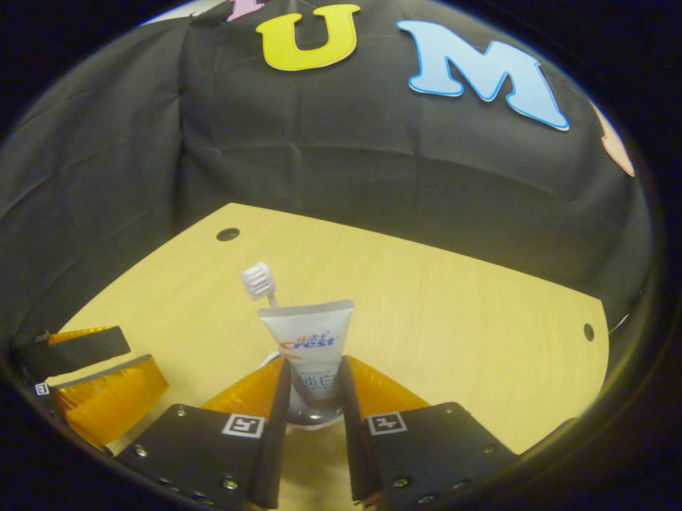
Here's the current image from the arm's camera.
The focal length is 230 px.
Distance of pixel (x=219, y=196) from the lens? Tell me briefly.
It's roughly 0.741 meters from the lens.
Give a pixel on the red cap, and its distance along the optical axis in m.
No red cap in view, so I can't say.
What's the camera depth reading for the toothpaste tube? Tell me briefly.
0.109 meters.
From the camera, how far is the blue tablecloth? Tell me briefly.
I'd need a view that shows the blue tablecloth, and this one doesn't.
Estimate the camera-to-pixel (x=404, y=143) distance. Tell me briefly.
Maybe 0.447 meters.
